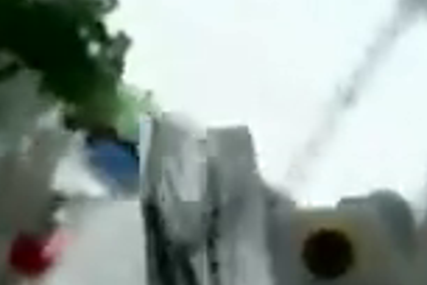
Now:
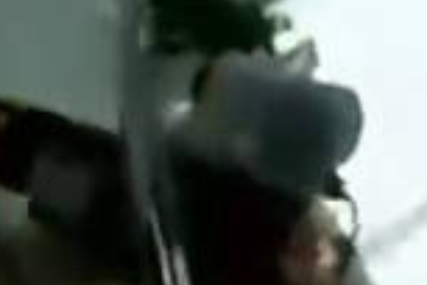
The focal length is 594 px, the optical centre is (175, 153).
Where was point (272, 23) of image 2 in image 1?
[98, 5]
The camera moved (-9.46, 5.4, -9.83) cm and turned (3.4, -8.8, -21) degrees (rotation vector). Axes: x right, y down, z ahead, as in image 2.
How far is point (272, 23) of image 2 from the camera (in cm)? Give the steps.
In image 1: (98, 5)
Lens distortion: too large to triangulate
Depth ≈ 128.3 cm
